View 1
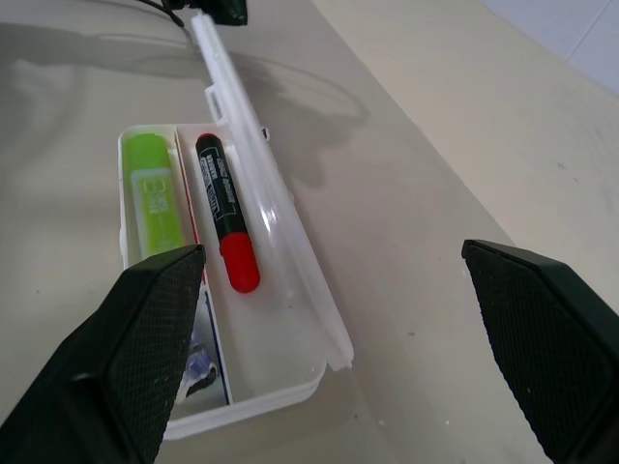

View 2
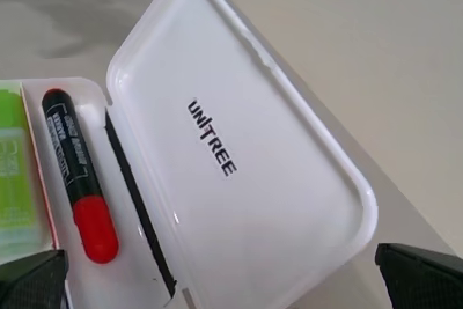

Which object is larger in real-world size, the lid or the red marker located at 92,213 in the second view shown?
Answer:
lid
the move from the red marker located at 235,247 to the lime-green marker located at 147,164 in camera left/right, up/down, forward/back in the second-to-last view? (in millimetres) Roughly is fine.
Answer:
61 left, 51 up, 29 forward
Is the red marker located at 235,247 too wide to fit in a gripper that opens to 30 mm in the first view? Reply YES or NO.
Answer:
NO
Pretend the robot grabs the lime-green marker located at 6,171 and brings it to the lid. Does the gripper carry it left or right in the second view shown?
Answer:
right
